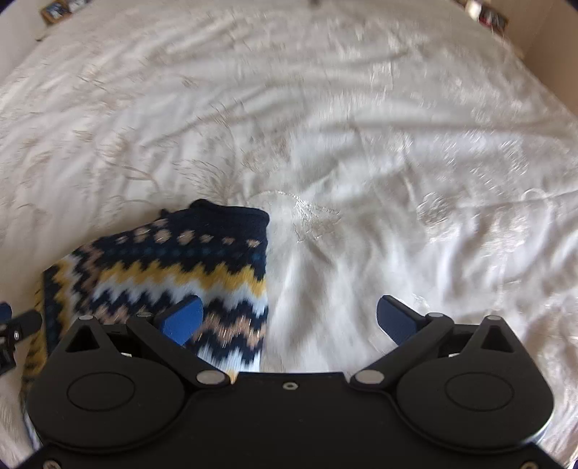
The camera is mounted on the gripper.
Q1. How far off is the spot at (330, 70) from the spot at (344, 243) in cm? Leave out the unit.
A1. 30.0

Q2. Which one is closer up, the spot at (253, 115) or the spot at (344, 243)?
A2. spot at (344, 243)

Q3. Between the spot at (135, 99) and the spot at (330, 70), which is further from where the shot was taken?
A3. spot at (330, 70)

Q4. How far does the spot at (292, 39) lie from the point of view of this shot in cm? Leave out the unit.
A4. 41.1

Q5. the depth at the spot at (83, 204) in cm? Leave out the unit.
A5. 23.9

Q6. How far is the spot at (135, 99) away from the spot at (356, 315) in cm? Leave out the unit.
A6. 41.4

